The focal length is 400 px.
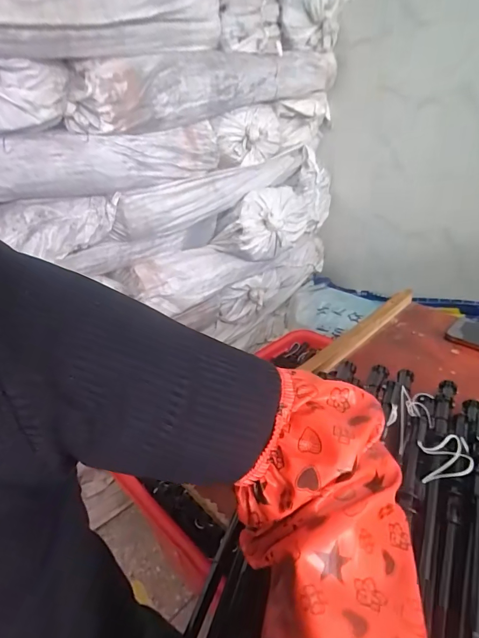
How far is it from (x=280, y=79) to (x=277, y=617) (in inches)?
52.95

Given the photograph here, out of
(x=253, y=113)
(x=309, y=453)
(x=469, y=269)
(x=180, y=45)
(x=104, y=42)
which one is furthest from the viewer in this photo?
(x=469, y=269)

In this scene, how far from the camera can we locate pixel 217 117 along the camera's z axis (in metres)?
1.05

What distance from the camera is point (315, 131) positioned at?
4.457ft

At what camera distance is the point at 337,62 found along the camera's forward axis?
1.30m

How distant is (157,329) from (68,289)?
0.170 ft

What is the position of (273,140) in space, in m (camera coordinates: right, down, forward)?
(0.108, -0.565, 1.249)

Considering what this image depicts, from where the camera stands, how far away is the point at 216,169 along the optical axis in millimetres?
1096

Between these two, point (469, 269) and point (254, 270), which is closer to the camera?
point (254, 270)

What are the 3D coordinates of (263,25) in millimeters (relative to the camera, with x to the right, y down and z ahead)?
(70, -862, 1160)

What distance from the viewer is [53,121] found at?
85.3 cm

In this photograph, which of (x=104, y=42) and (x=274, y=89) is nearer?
(x=104, y=42)

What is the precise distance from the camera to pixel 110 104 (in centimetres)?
84.0

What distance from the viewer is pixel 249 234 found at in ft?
3.91

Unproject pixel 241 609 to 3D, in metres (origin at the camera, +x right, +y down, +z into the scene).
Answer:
(0.002, 0.226, 0.307)

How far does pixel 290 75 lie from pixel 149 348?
1265 mm

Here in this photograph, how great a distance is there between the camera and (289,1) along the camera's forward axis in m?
1.15

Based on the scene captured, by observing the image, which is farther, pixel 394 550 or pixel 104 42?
pixel 104 42

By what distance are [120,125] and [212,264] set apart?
491 mm

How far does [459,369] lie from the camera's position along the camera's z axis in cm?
58.4

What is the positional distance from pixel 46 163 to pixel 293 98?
2.703ft

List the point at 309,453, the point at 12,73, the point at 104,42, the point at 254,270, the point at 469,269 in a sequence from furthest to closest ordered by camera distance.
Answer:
the point at 469,269 > the point at 254,270 > the point at 104,42 > the point at 12,73 > the point at 309,453

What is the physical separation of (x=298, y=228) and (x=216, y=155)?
39.2 centimetres
